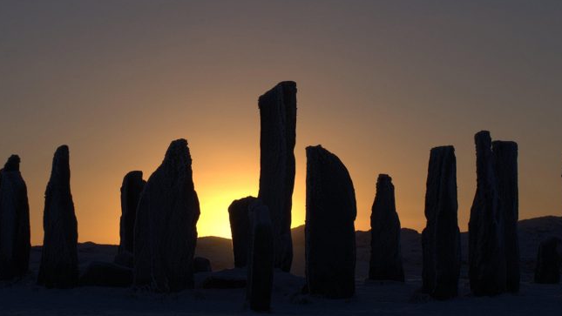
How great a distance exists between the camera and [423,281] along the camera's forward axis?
17550mm

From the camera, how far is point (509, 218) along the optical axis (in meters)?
18.4

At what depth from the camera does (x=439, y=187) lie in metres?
17.0

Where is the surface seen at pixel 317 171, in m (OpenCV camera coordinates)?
(0.69, 0.25, 16.74)

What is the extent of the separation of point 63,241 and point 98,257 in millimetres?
13757

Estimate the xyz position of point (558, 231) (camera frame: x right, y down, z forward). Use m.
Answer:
(12.45, 3.32, 39.81)

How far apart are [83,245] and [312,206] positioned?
2472 centimetres

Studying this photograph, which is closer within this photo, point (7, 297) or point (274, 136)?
point (7, 297)

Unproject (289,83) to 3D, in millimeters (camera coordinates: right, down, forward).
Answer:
(198, -1709, 20247)

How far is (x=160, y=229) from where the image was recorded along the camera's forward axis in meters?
16.5

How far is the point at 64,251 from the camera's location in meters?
17.9

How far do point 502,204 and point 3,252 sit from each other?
10.6m

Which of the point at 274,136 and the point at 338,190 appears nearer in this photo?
the point at 338,190

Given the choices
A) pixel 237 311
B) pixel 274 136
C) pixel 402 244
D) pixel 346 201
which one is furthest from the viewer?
pixel 402 244

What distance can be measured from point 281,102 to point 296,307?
5947 mm

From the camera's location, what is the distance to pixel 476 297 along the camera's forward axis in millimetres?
17070

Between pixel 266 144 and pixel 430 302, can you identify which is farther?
pixel 266 144

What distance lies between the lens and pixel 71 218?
59.5 feet

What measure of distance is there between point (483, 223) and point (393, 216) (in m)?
4.25

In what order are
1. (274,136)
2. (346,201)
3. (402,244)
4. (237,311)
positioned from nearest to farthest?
(237,311) → (346,201) → (274,136) → (402,244)

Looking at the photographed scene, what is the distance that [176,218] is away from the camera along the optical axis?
16.6 meters

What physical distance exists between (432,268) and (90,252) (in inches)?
827

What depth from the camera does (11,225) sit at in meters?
18.8
